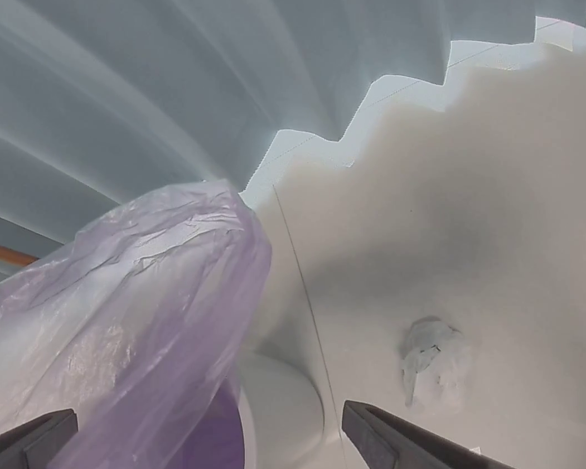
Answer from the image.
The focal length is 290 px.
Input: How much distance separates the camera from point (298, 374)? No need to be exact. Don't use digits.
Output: three hundred sixty-eight millimetres
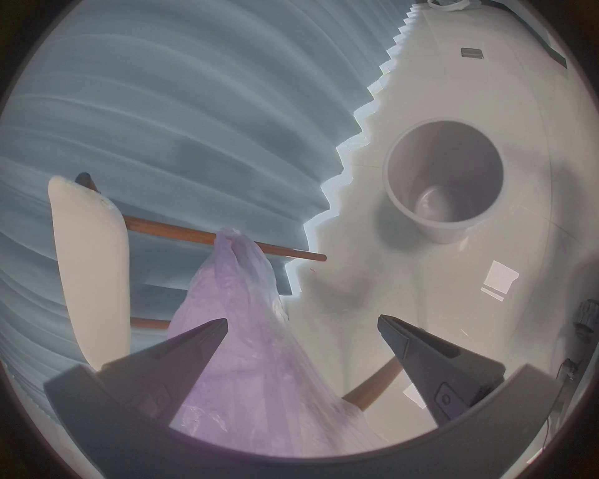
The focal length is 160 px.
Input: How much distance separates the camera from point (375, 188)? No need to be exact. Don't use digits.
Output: five hundred thirty-four millimetres
